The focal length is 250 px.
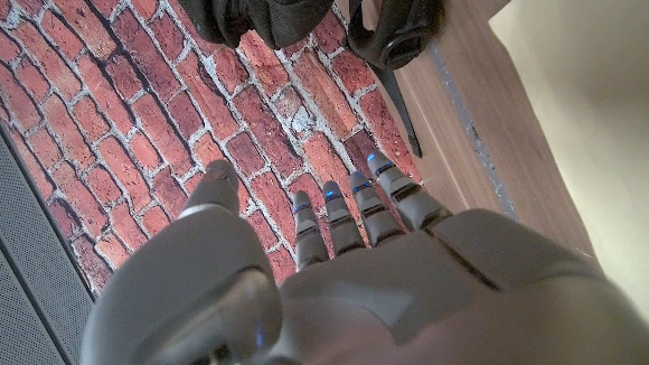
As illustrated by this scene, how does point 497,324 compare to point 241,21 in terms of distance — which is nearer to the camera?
point 497,324

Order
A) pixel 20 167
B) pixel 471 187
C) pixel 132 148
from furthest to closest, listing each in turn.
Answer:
pixel 20 167, pixel 132 148, pixel 471 187

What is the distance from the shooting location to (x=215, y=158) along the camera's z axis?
544 millimetres

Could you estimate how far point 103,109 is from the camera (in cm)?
56.4

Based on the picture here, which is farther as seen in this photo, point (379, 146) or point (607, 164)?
point (379, 146)

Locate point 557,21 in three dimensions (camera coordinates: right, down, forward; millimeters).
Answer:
(99, -63, 111)

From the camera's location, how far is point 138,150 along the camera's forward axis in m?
0.566

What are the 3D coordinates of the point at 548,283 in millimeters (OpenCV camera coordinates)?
(50, 21, 56)

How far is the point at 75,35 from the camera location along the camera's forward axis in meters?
0.541

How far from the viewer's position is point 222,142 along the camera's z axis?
0.542 m

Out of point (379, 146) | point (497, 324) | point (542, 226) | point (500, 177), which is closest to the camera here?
point (497, 324)

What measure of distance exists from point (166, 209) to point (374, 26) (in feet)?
1.837

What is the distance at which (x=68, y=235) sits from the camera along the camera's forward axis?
1.960ft

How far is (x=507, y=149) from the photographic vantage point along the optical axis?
0.615 feet

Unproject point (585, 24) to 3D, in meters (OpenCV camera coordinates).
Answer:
(0.101, -0.056, 0.102)

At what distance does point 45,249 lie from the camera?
1136mm

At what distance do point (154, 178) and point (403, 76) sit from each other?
0.567 meters

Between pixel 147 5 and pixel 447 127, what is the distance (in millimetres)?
632

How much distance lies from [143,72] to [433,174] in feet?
2.066

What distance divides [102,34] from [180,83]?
0.653ft

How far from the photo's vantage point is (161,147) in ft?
1.834

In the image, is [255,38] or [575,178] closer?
[575,178]

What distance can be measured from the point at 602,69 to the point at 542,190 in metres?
0.090
